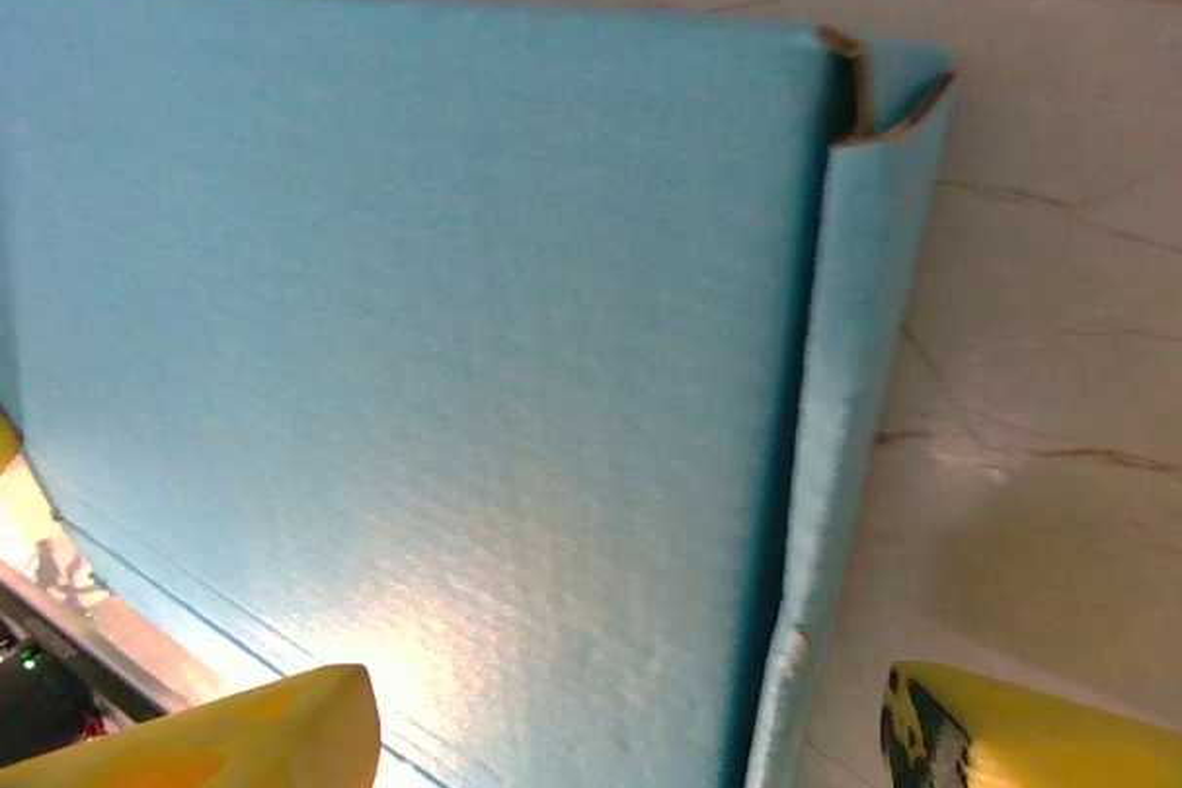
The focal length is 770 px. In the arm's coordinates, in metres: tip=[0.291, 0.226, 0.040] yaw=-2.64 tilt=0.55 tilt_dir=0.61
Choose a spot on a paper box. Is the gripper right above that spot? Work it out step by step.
Paper box: at (449, 336)
Where the gripper would land: (695, 613)
Gap right in the picture ≈ -0.040 m
Gap up in the picture ≈ 0.033 m
Picture right, in the arm's axes = (cos(yaw), sin(yaw)) = (cos(-2.64), sin(-2.64)) = (-0.877, -0.481)
Picture up, in the arm's axes = (-sin(yaw), cos(yaw)) = (0.481, -0.877)
Move = gap right * picture right + gap up * picture up = -0.040 * (-0.877, -0.481) + 0.033 * (0.481, -0.877) = (0.051, -0.010) m
Target = tip + move = (0.291, 0.226) + (0.051, -0.010) = (0.342, 0.216) m
Distance to move = sqrt(0.051^2 + (-0.010)^2) = 0.052 m
Lined up (within 0.02 m)? 0.052 >= 0.02, so no
